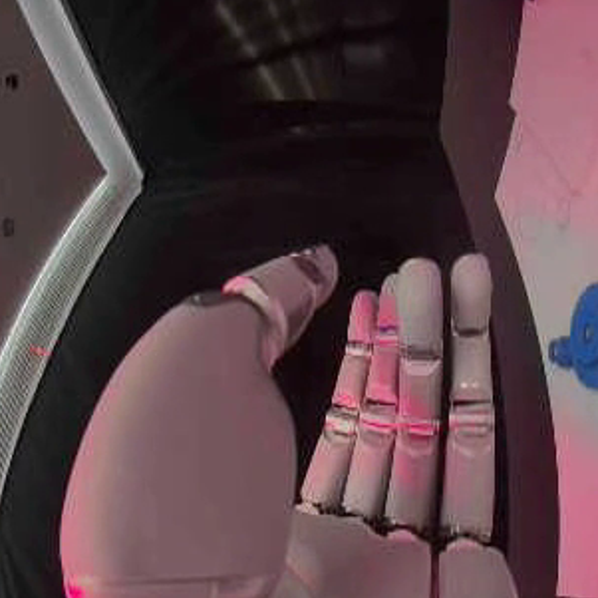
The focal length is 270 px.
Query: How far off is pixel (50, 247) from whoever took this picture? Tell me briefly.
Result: Around 40.6 inches.
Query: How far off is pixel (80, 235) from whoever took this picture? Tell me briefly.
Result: Around 44.5 inches.
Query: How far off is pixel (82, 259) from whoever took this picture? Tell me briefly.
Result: Around 43.7 inches.
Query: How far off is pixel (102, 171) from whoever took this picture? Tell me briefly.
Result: Around 50.1 inches.
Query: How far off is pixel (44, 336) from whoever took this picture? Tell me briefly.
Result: Around 35.2 inches.
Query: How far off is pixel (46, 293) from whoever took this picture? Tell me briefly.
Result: Around 37.4 inches.
